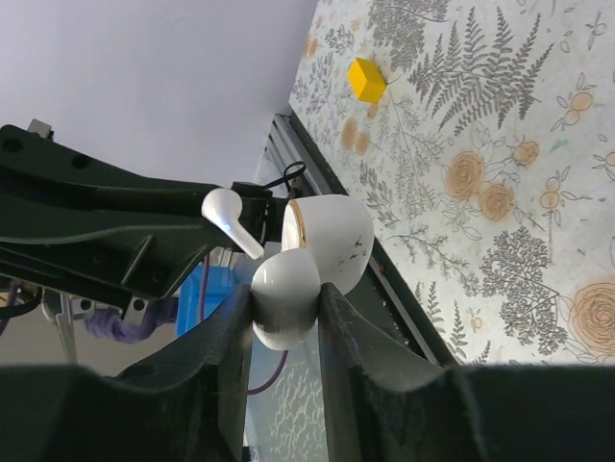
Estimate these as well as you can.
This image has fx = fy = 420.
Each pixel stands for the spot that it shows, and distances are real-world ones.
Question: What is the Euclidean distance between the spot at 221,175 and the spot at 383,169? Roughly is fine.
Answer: approx. 0.49 m

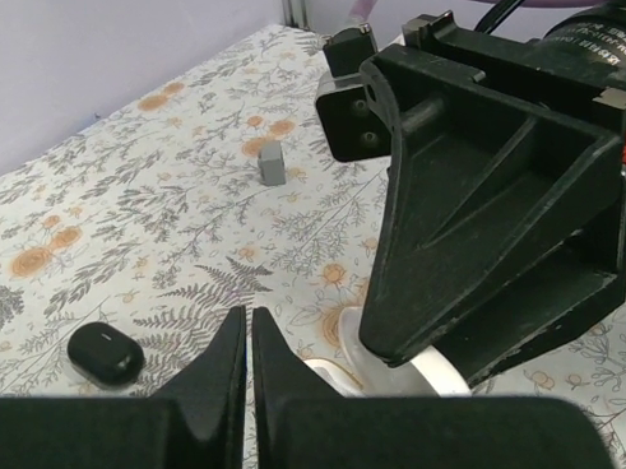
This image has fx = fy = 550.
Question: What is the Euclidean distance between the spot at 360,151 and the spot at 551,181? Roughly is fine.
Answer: approx. 0.13 m

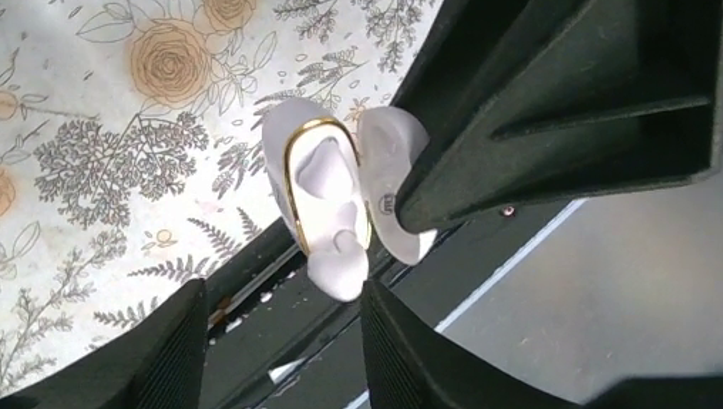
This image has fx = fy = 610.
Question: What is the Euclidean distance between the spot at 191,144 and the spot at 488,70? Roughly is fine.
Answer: approx. 0.20 m

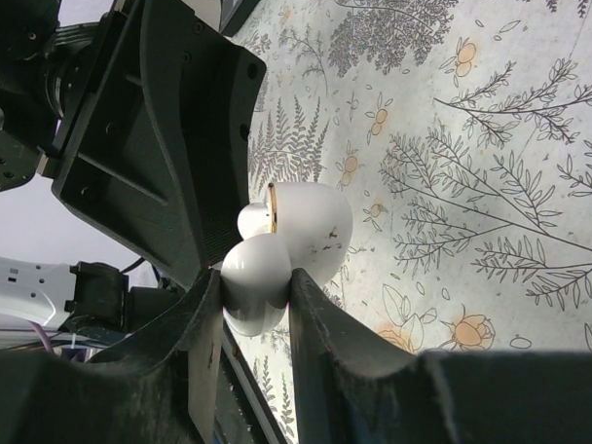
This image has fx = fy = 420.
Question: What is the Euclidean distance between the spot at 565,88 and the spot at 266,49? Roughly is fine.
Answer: approx. 0.33 m

